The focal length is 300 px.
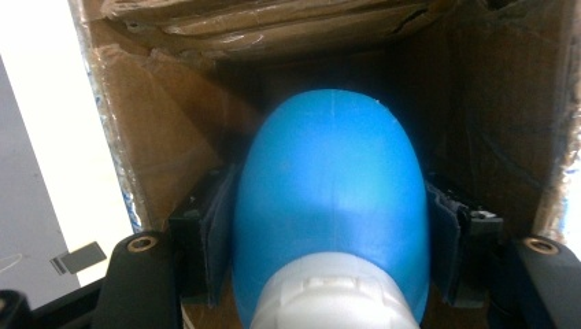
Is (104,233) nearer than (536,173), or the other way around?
(536,173)

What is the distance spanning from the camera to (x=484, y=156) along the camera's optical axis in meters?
0.077

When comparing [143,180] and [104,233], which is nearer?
[143,180]

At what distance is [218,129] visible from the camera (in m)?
0.128

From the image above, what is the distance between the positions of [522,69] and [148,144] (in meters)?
0.096

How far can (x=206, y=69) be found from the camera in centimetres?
12.1

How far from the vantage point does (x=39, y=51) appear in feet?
0.822

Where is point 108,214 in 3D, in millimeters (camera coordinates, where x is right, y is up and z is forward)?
(-174, -47, 282)

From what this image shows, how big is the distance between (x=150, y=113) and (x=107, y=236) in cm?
26.5

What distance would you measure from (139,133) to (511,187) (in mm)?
91

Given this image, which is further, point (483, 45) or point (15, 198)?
point (15, 198)

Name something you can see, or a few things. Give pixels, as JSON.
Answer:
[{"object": "white cap", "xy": [332, 294]}, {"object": "blue plastic bottle", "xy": [332, 199]}]

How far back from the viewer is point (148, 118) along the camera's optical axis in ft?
0.268

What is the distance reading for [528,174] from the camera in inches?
2.85

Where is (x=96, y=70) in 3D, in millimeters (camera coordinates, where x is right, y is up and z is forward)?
(-44, 22, 67)

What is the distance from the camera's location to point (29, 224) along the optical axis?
1055mm

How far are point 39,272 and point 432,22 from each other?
1.473 meters

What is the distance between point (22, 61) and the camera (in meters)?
0.255
